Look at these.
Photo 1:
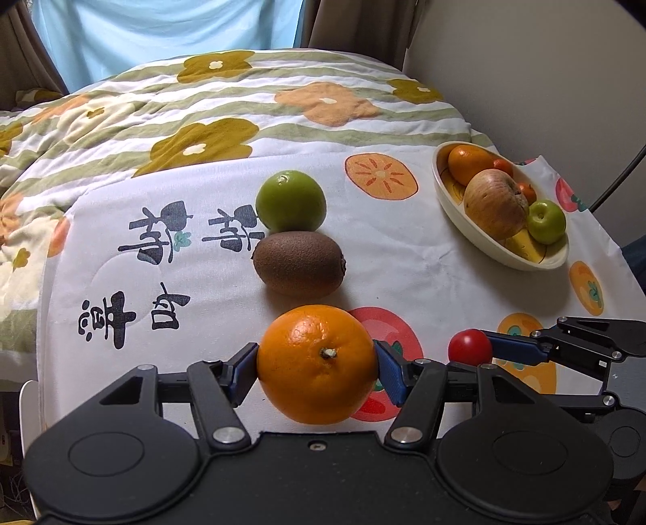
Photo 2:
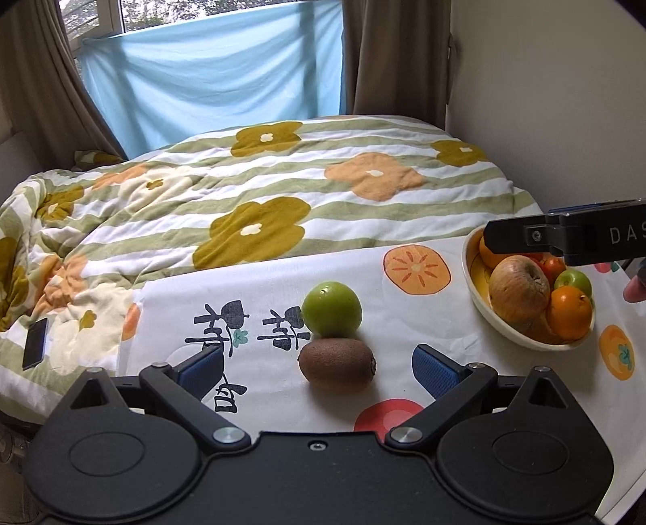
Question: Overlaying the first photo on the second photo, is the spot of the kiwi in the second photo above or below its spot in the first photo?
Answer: Below.

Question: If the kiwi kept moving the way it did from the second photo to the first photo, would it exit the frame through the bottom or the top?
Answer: The top.

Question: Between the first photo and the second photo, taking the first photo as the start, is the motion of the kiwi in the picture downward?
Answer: Yes.

